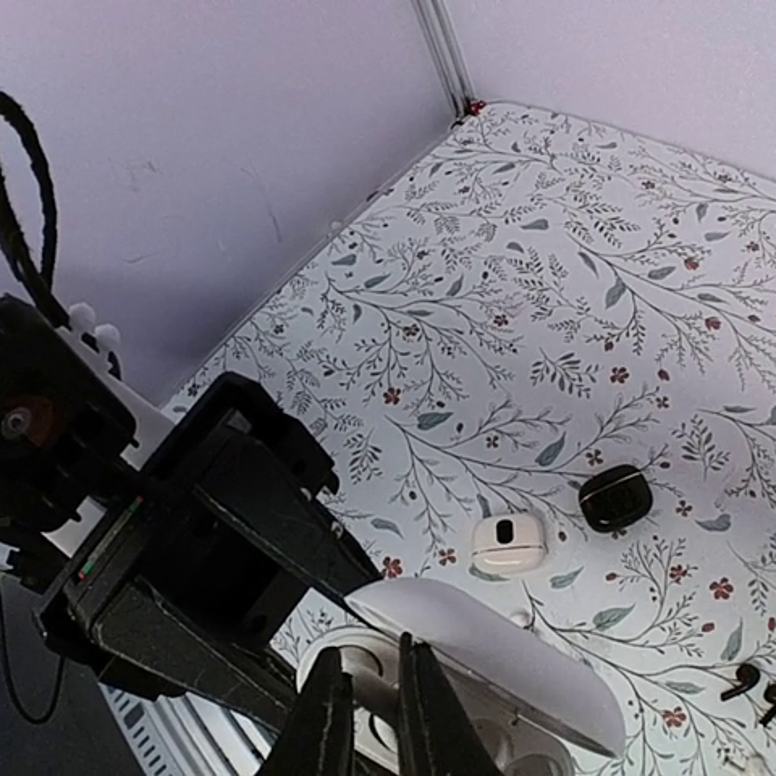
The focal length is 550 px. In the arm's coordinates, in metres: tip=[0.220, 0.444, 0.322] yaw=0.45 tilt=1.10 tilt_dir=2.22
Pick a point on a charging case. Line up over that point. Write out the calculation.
Charging case: pixel (531, 699)
Where the gripper would land: (373, 667)
Gap right in the picture ≈ 0.027 m
Gap up in the picture ≈ -0.008 m
Picture right, in the arm's axes = (cos(yaw), sin(yaw)) = (cos(0.45), sin(0.45)) = (0.900, 0.435)
Picture up, in the arm's axes = (-sin(yaw), cos(yaw)) = (-0.435, 0.900)
Move = gap right × picture right + gap up × picture up = 0.027 × (0.900, 0.435) + (-0.008) × (-0.435, 0.900) = (0.028, 0.005) m
New position = tip + move = (0.220, 0.444) + (0.028, 0.005) = (0.248, 0.449) m
Distance to move = √(0.028² + 0.005²) = 0.028 m
Lined up already (within 0.02 m)? 0.028 ≥ 0.02, so no
